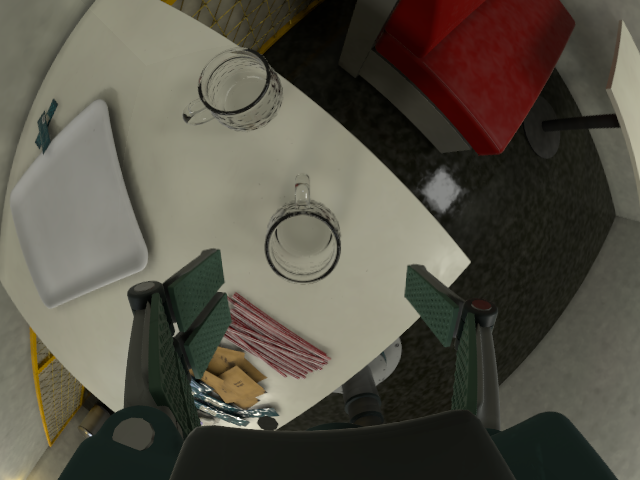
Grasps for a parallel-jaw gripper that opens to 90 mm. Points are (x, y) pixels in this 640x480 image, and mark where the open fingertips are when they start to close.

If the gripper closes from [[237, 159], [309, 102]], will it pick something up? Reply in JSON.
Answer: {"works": false, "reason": "misses"}

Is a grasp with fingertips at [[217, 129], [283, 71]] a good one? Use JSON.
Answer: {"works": true}

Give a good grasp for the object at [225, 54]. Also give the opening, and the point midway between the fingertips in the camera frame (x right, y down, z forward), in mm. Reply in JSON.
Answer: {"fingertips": [[221, 127], [281, 81]], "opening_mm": 90, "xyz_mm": [-81, -160, 266]}

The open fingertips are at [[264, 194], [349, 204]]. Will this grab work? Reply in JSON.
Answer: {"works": false, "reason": "slips"}

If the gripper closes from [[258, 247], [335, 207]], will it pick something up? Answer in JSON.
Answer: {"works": true}

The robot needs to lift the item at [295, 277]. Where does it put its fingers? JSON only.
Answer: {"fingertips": [[258, 237], [347, 244]]}

